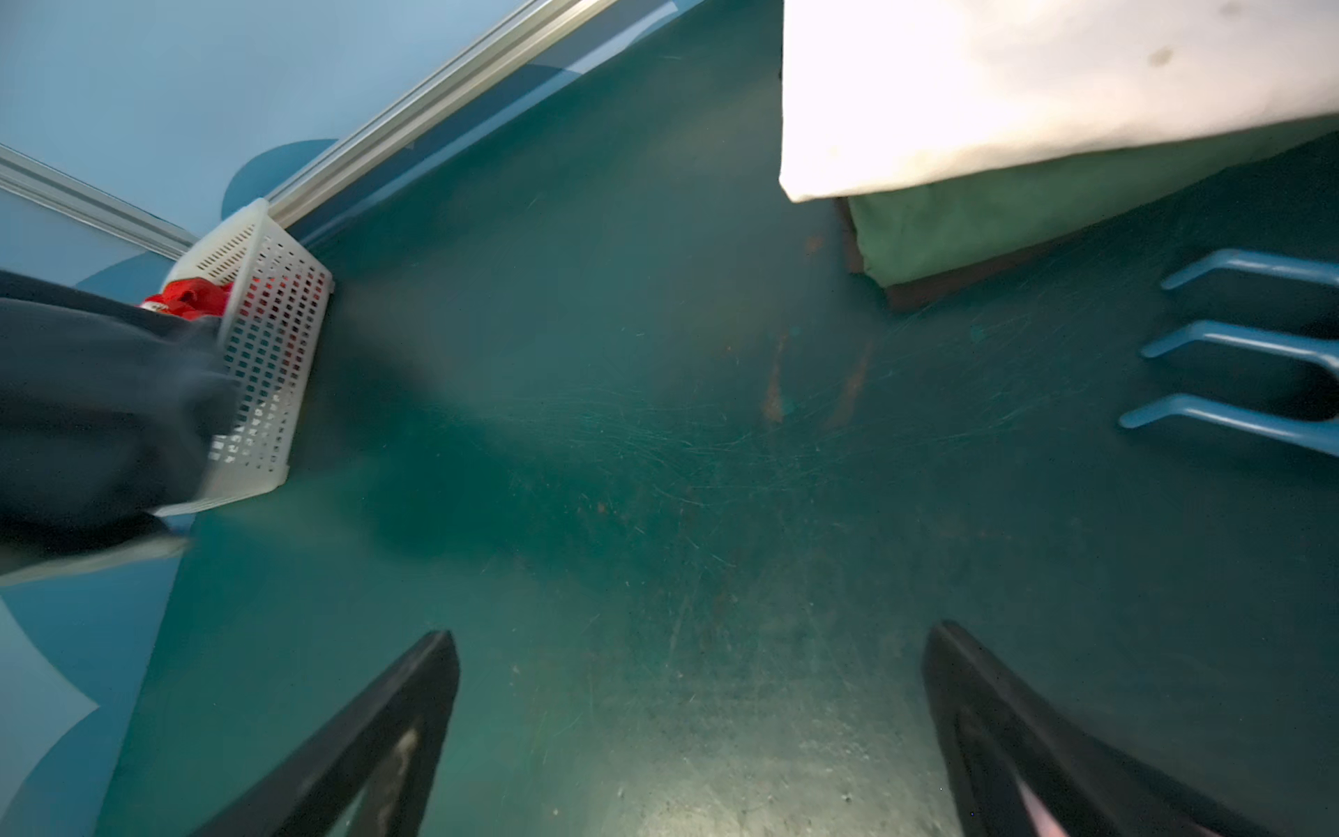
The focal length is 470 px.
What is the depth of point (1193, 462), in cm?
19.3
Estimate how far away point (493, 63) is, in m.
0.442
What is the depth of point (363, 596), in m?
0.408
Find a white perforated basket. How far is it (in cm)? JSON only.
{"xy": [276, 309], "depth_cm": 54.4}
